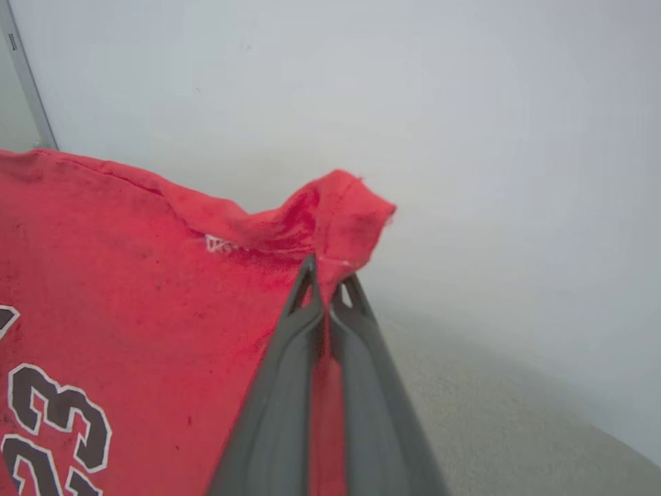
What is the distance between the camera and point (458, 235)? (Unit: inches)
18.9 in
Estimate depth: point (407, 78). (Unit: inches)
16.3 in
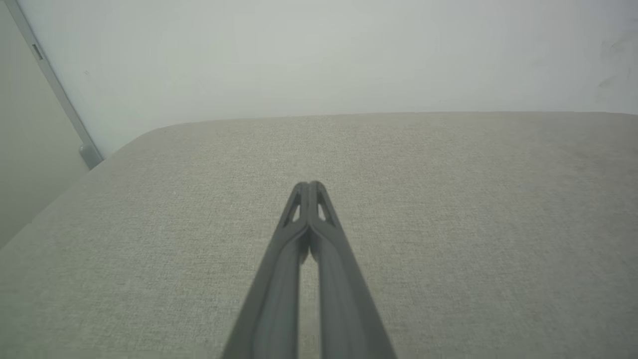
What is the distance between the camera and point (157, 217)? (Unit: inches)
10.2 in
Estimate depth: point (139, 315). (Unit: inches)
7.1 in
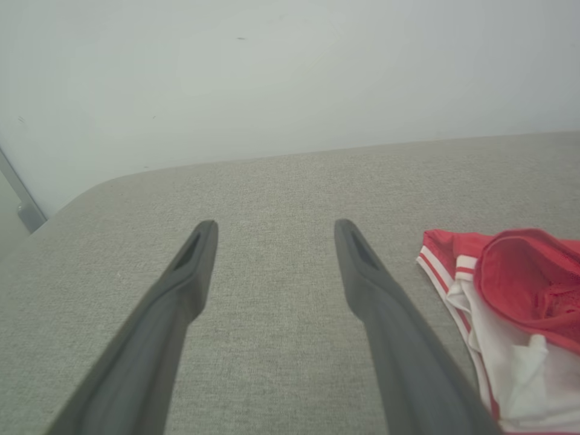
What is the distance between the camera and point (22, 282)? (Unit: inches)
11.4 in
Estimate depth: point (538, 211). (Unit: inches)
10.5 in
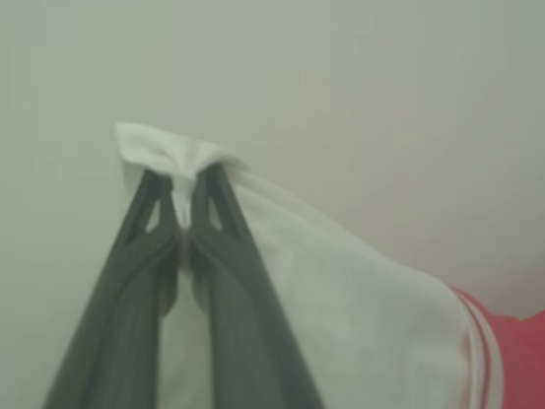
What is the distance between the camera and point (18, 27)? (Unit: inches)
8.9 in
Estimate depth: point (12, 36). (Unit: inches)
8.9 in
